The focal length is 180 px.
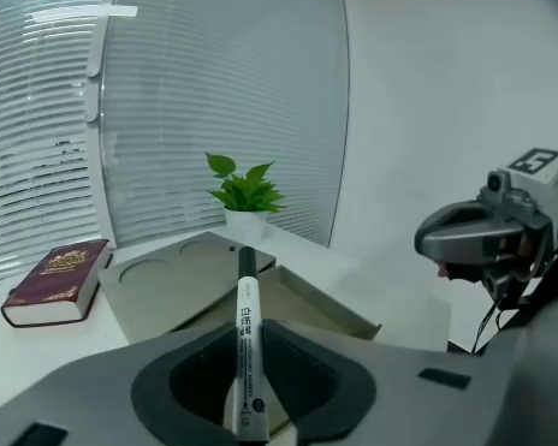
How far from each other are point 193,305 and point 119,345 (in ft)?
0.385

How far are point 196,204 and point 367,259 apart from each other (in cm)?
97.0

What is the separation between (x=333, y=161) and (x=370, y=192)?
26.4cm

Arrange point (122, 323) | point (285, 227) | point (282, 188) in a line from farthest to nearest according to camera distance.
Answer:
point (285, 227)
point (282, 188)
point (122, 323)

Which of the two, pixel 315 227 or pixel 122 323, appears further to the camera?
pixel 315 227

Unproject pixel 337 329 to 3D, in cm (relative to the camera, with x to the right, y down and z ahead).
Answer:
(8.2, 14.1, 21.8)

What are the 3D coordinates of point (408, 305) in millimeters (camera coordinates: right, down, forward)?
(233, 140, 274)

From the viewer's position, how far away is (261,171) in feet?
1.467

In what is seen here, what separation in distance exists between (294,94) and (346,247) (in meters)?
0.875

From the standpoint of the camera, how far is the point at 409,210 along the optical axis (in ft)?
2.772

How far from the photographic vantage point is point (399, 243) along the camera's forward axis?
0.898 metres

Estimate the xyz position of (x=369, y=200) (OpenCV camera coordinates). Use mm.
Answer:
(503, -130, 975)

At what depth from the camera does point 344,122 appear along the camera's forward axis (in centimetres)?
94.1

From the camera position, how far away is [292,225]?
0.851m

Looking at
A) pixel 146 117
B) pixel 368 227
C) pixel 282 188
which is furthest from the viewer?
pixel 368 227

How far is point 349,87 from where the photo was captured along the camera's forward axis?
35.40 inches

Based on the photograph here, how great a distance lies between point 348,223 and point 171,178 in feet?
3.170

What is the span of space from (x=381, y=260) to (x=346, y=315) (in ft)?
2.988

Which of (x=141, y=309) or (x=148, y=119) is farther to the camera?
(x=148, y=119)

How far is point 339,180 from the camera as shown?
3.465 ft

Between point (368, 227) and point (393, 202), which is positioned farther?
point (368, 227)

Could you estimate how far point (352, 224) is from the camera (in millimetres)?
1061

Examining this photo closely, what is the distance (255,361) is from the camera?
0.087 meters
